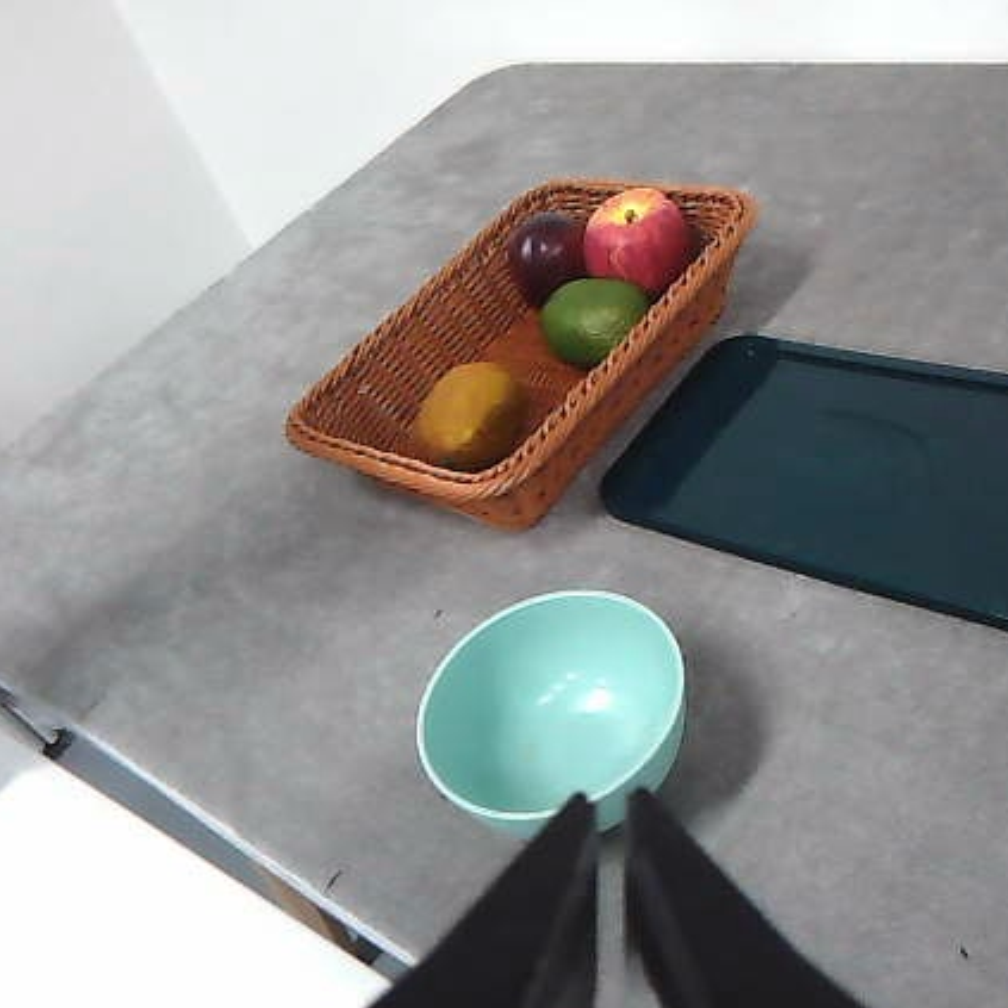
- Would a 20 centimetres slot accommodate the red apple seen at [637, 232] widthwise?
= yes
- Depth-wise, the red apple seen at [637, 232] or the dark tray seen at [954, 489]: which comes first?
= dark tray
